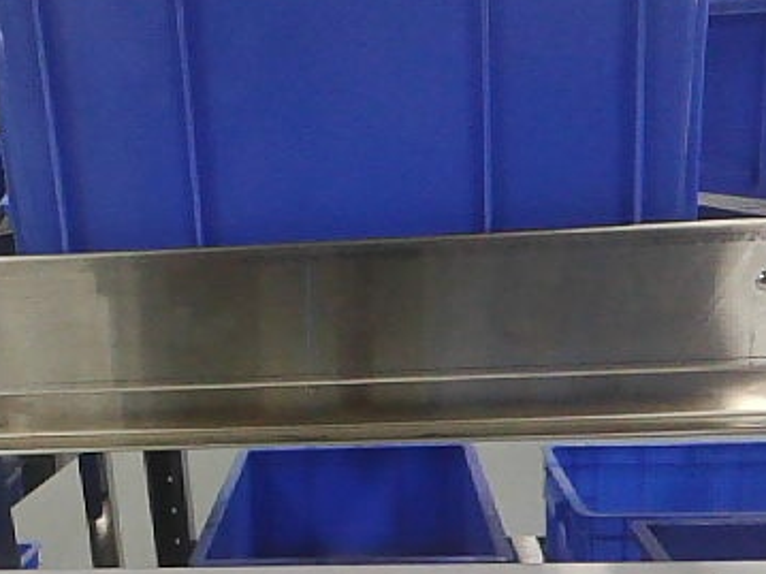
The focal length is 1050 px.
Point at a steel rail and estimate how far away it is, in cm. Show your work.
Pixel: (391, 333)
Opposite edges: (391, 240), (400, 438)
Apparent size = √((400 − 391)² + (438 − 240)²) = 198 px
Actual size ≈ 9.7 cm
Distance from the camera = focal length × actual size ÷ apparent size = 1050 × 9.7 ÷ 198 = 51.4 cm
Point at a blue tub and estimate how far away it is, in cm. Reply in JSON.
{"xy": [327, 86], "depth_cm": 48.8}
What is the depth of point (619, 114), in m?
0.478
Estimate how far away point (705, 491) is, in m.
1.541
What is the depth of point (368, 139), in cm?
49.3
